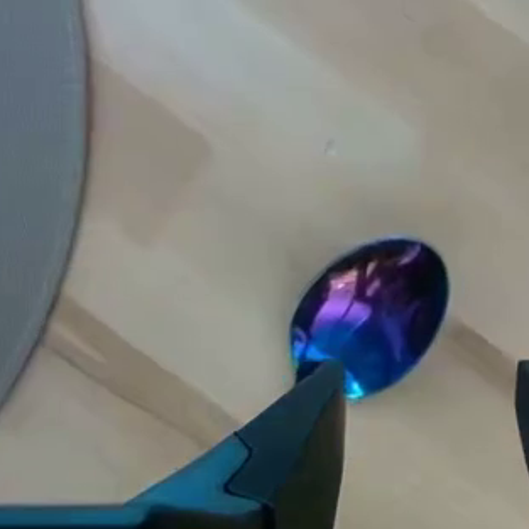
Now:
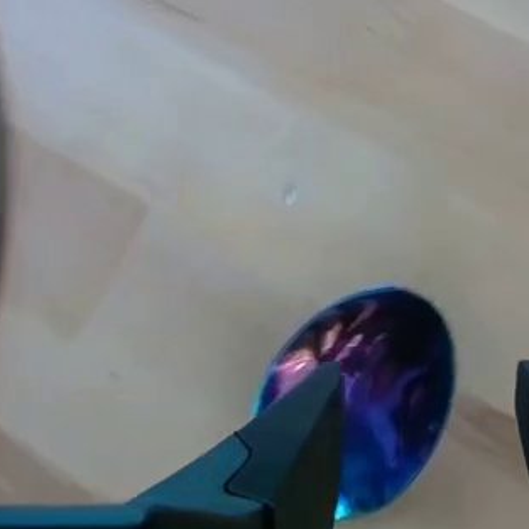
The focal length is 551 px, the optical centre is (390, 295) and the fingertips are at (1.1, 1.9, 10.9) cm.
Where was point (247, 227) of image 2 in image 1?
[294, 173]
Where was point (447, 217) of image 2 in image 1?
[451, 183]
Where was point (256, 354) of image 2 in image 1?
[294, 273]
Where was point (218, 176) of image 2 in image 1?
[273, 129]
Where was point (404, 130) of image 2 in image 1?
[425, 109]
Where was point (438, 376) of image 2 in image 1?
[437, 304]
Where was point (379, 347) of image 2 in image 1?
[395, 280]
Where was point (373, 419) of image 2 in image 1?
[388, 328]
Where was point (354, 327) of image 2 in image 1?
[376, 268]
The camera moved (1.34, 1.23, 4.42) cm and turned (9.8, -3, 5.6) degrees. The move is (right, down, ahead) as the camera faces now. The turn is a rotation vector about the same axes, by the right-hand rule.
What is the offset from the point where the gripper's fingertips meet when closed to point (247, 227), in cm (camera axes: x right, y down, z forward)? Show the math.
In image 1: (294, 173)
Lens distortion: small
Corrected for the turn = (294, 173) rotated by (-9.8, 3, -5.6) degrees = (319, 278)
Parallax in x = 319 - 247 = 72 px
Pixels from centre = 319 - 390 = -71 px
Depth = (focal length * move right - pixels from centre * move ahead) / parallax = (551 * 1.34 - (-71) * 4.42) / 72 = (738.34 - (-313.82)) / 72 = 1052.16 / 72 = 14.6 cm
Right of the camera = (x - centre x) * depth / focal length = (247 - 390) * 14.6 / 551 = -3.8 cm
Down from the camera = (y - centre y) * depth / focal length = (227 - 295) * 14.6 / 551 = -1.8 cm
From the fingertips = (right, down, depth) - fingertips = (-3.8, -1.8, 14.6) - (1.1, 1.9, 10.9) = (-4.9, -3.7, 3.7) cm
Is that point where the fingertips would close? no
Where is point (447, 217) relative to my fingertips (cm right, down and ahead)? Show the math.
In image 1: (451, 183)
Lens distortion: small
Corrected for the turn = (451, 183) rotated by (-9.8, 3, -5.6) degrees = (472, 271)
Parallax in y = 271 - 217 = 54 px
Pixels from centre = 271 - 295 = -24 px
Depth = (focal length * move down - pixels from centre * move ahead) / parallax = (551 * 1.23 - (-24) * 4.42) / 54 = (677.73 - (-106.08)) / 54 = 783.81 / 54 = 14.5 cm
Right of the camera = (x - centre x) * depth / focal length = (447 - 390) * 14.5 / 551 = 1.5 cm
Down from the camera = (y - centre y) * depth / focal length = (217 - 295) * 14.5 / 551 = -2.1 cm
From the fingertips = (right, down, depth) - fingertips = (1.5, -2.1, 14.5) - (1.1, 1.9, 10.9) = (0.4, -4.0, 3.6) cm
Is that point where the fingertips would close? no
